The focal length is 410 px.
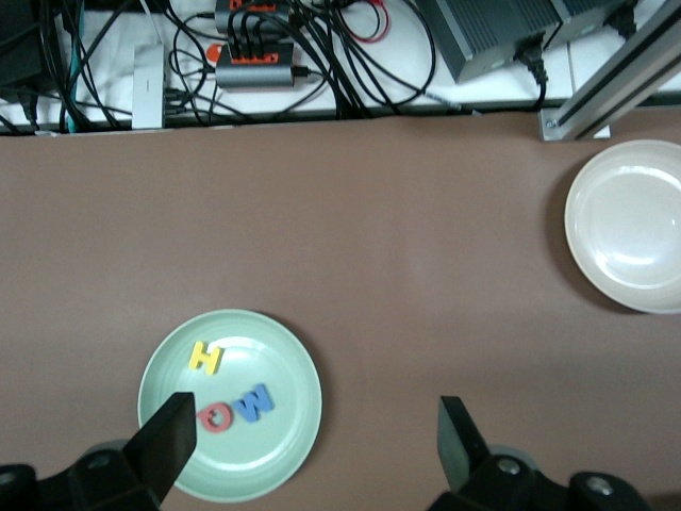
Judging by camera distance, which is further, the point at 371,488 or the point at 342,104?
the point at 342,104

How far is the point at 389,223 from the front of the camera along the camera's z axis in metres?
0.491

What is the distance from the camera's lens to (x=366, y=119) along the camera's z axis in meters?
0.513

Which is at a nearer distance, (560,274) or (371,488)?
(371,488)

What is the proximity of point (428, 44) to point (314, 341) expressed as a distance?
1.312ft

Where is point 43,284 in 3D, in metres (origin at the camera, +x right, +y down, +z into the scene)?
(-0.361, 0.030, 0.491)

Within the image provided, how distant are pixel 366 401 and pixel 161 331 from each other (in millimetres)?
251

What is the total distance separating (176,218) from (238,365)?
0.192 metres

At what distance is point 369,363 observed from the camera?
1.535ft

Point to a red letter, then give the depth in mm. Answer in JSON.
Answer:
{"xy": [215, 418], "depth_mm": 459}

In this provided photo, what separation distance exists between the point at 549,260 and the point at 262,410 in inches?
14.59

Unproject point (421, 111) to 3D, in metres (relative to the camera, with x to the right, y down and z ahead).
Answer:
(0.100, -0.192, 0.530)

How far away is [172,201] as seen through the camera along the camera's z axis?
19.76 inches

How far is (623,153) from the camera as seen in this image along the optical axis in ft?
1.577

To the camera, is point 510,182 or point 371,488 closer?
point 371,488

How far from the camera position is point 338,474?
0.452 m

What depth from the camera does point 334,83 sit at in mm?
512

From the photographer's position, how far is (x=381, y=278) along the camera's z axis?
0.482 metres
